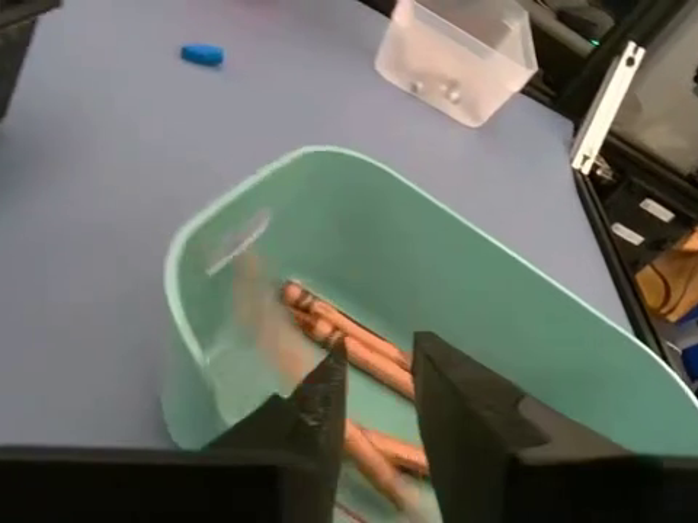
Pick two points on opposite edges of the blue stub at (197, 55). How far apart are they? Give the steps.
Real size ~ 2.4 cm
Edge pixels: (181, 55), (223, 55)
Size in the image = 223 - 181 = 42 px
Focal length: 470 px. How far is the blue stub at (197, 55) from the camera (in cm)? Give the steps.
Distance = focal length * real size / size in the image = 470 * 2.4 / 42 = 26.9 cm
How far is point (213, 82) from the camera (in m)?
0.274
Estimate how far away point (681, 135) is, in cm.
109.5
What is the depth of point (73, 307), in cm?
14.7
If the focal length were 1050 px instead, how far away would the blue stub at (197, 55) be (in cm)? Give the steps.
Distance = focal length * real size / size in the image = 1050 * 2.4 / 42 = 60.0 cm
